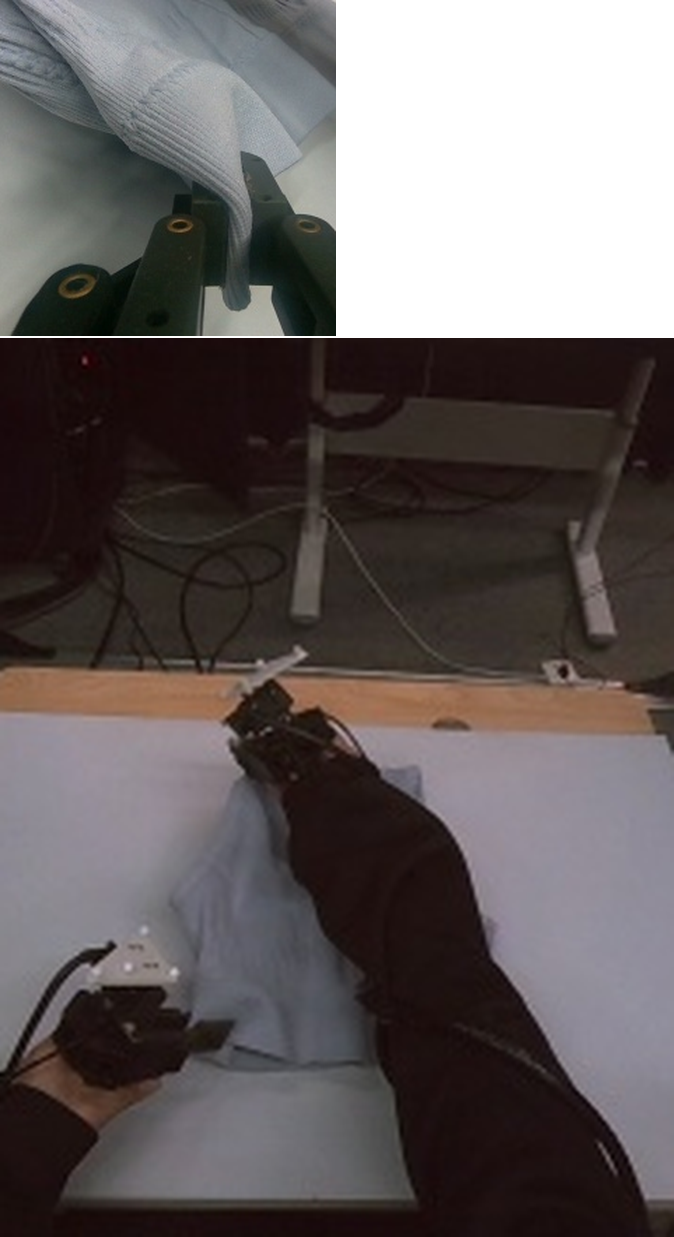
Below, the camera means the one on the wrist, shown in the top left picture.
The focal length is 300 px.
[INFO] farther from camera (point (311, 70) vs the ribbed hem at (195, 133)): Point (311, 70).
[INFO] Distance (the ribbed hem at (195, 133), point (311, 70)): 6.4 inches.
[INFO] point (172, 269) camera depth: 2.3 inches.
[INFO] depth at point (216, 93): 3.9 inches.
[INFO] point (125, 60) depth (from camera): 3.9 inches.
